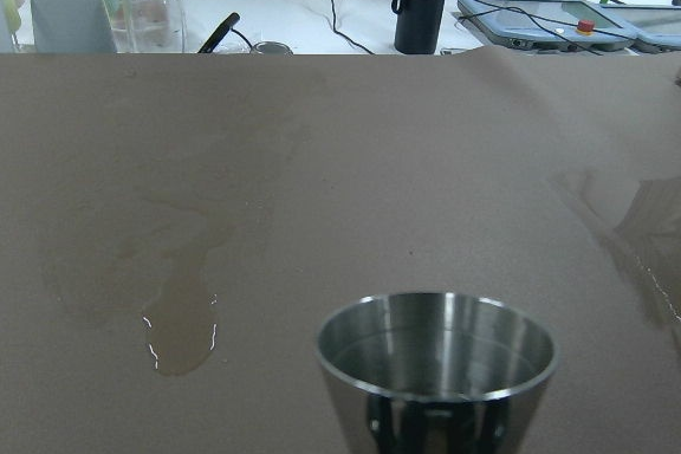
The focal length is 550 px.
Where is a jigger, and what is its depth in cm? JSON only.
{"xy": [438, 377], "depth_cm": 20.4}
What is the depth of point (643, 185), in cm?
43.9
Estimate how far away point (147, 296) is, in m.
0.285
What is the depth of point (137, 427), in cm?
22.7
